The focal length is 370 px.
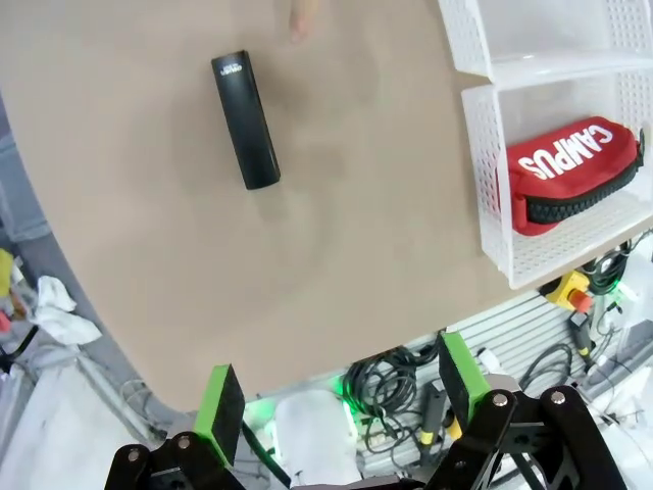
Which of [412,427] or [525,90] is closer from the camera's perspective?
[525,90]

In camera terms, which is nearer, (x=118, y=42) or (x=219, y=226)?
(x=118, y=42)

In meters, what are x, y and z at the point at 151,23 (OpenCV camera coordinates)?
(-0.152, -0.197, 0.255)

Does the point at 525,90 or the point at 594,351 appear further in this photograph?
the point at 594,351

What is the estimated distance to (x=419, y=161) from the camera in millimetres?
361

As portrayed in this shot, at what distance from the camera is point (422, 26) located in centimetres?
30.1

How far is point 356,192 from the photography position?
36.2 centimetres

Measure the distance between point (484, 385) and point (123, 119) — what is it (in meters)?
0.336

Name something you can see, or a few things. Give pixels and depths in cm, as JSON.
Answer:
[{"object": "stapler", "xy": [246, 119], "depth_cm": 26.9}]

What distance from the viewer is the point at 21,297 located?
1064 millimetres

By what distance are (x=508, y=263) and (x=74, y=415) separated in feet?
5.336

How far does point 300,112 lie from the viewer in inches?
12.54

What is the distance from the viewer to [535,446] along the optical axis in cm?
8.8

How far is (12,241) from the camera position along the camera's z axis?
1.083 meters

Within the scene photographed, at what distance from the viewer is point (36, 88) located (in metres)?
0.248

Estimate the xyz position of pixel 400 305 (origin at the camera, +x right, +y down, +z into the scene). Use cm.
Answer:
(8.8, 6.6, 43.4)

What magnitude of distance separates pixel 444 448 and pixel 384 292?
0.578 metres

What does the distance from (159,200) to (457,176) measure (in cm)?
30.4
